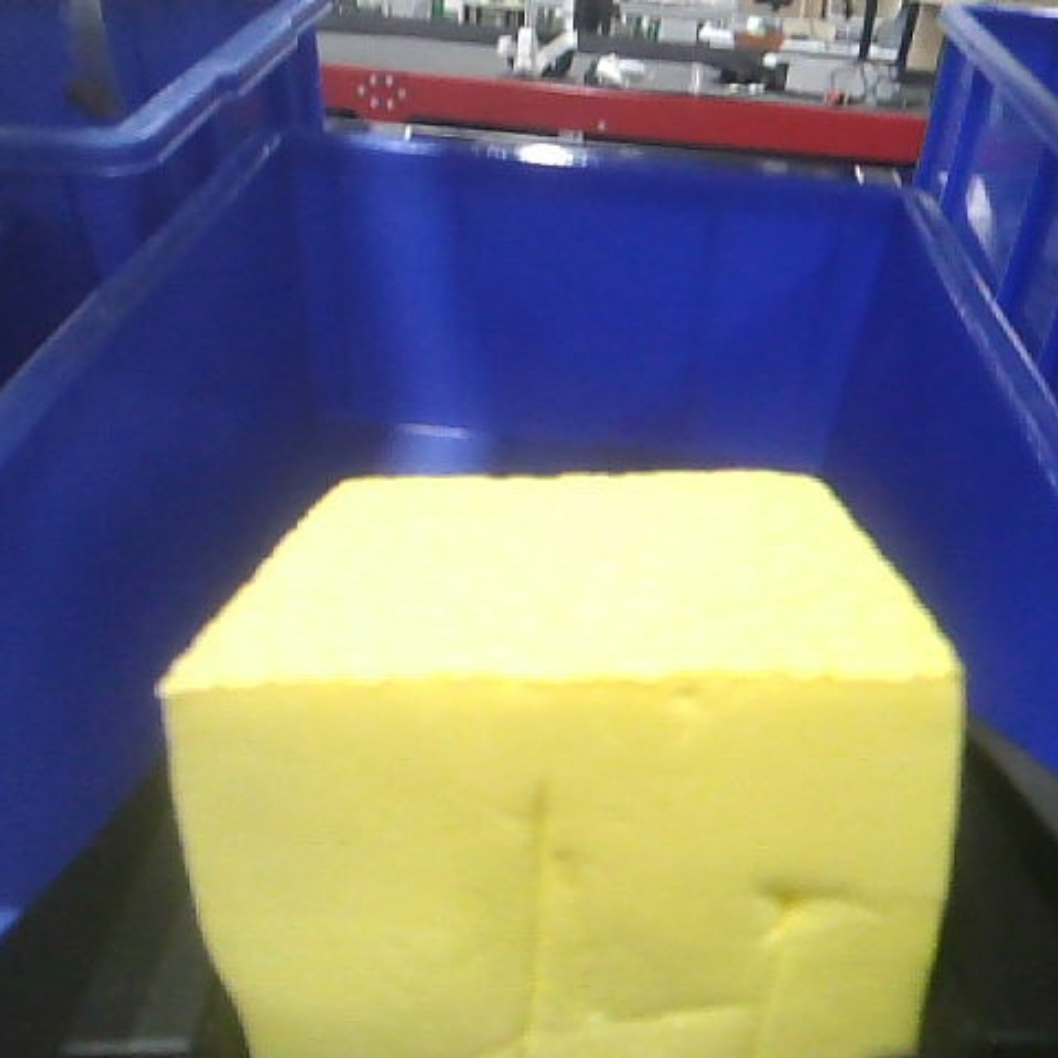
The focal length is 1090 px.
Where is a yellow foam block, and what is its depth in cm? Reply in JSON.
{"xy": [560, 765], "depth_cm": 7.4}
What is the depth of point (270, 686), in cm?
7.2
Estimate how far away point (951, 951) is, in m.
0.084
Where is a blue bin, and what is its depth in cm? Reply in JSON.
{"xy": [364, 303], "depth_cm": 61.2}
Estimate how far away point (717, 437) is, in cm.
64.2
